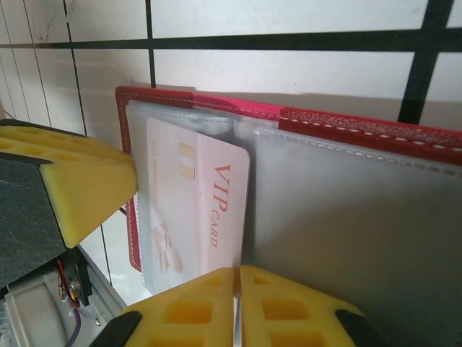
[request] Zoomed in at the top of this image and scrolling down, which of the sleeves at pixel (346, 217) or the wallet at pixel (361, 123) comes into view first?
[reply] the wallet
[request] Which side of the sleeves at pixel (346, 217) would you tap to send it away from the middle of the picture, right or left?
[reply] left
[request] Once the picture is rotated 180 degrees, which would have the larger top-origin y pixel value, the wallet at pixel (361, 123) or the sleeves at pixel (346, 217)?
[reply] the wallet
